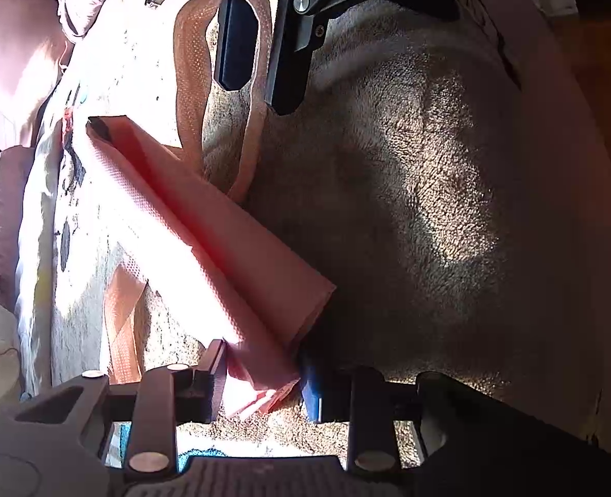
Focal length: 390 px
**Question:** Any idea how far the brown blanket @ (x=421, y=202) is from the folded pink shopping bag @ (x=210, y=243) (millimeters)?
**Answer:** 82

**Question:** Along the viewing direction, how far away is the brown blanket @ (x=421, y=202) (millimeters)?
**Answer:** 131

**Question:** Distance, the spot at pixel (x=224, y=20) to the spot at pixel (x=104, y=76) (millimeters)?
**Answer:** 340

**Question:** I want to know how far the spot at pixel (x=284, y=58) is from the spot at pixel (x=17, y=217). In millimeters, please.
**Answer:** 899

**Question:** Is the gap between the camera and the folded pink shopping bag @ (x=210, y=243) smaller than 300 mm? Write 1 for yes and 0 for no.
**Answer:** 1

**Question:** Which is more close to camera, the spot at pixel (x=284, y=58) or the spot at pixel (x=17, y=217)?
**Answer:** spot at pixel (x=284, y=58)

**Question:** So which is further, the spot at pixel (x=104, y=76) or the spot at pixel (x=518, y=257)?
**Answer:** spot at pixel (x=104, y=76)

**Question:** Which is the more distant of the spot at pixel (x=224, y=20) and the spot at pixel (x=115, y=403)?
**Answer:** spot at pixel (x=224, y=20)

